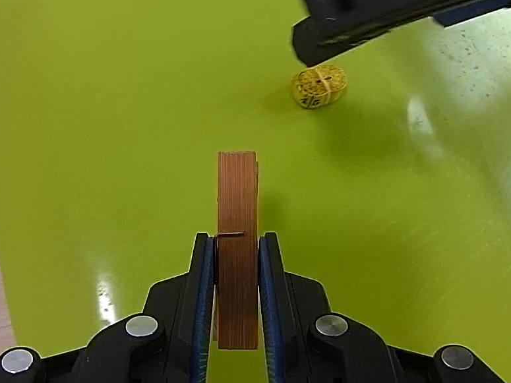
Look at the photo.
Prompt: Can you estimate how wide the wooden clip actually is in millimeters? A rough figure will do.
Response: Around 12 millimeters

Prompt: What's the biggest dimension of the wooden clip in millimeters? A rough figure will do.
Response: Around 60 millimeters

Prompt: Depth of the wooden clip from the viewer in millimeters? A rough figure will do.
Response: Around 123 millimeters

